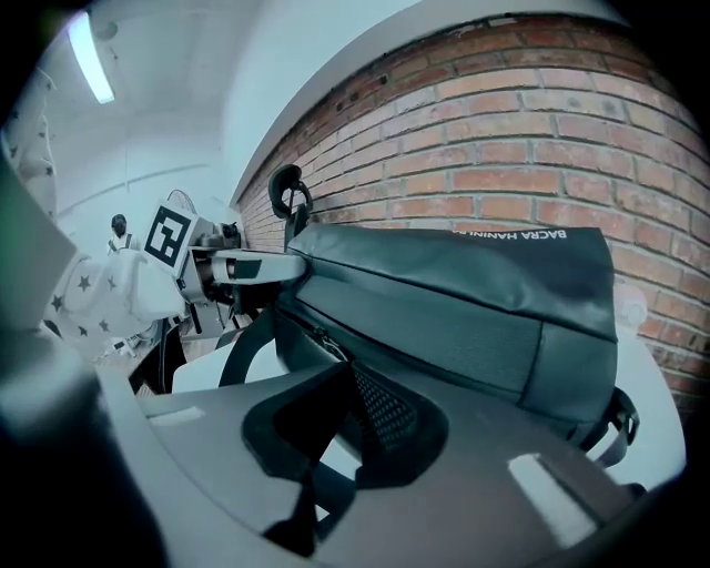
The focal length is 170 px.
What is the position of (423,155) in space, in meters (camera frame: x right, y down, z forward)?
(0.174, -0.313, 0.339)

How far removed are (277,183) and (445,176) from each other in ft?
1.523

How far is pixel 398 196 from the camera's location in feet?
1.410

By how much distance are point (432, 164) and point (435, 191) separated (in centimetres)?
6.7

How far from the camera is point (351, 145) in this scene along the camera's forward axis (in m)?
0.463

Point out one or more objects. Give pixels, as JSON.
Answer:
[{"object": "bag", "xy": [467, 290]}]

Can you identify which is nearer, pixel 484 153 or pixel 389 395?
pixel 389 395

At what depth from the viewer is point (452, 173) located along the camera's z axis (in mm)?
313

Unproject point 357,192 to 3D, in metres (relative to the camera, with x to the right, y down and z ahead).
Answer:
(0.016, -0.298, 0.517)

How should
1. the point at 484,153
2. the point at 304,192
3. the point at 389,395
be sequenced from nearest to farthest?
1. the point at 389,395
2. the point at 484,153
3. the point at 304,192

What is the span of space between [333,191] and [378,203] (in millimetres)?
213

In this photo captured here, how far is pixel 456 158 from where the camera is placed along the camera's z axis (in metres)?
0.290

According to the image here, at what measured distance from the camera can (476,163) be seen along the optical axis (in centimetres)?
26.7

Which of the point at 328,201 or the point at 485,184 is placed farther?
the point at 328,201

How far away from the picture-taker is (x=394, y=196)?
439 mm

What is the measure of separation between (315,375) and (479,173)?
0.450 meters

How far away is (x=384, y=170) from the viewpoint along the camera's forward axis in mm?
426

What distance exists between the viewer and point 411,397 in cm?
6.3
